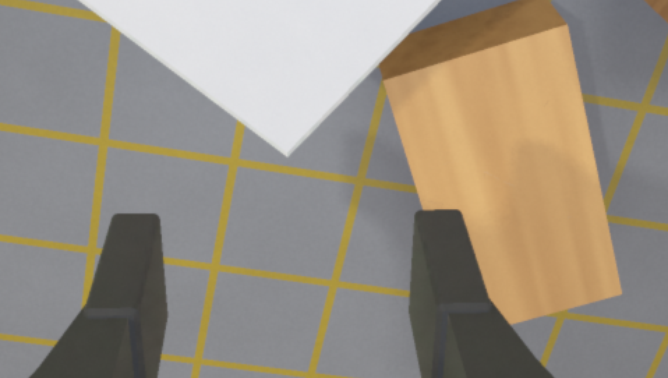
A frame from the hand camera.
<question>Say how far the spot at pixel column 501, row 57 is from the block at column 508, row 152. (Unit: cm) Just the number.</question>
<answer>1.7</answer>
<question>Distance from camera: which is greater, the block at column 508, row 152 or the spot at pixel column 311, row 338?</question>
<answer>spot at pixel column 311, row 338</answer>
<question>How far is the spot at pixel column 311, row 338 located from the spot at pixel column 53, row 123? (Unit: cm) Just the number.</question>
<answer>6.9</answer>
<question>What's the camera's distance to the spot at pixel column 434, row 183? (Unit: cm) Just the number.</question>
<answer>16.4</answer>
